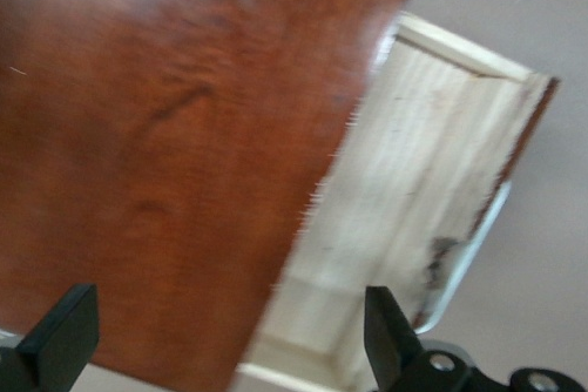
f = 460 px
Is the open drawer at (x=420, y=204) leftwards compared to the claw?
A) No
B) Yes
A)
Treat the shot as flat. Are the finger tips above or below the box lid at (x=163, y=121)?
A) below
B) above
A)
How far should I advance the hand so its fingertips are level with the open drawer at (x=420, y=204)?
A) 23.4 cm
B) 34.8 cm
A)
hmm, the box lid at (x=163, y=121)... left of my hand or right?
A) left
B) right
A)
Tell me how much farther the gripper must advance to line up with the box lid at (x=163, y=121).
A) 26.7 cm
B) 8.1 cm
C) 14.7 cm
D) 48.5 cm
C)
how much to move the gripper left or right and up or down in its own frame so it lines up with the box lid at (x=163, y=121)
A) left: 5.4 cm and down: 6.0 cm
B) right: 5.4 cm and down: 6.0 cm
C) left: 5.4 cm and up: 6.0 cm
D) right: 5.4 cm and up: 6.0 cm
C)
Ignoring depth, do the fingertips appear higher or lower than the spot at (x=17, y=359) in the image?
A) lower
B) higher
B)
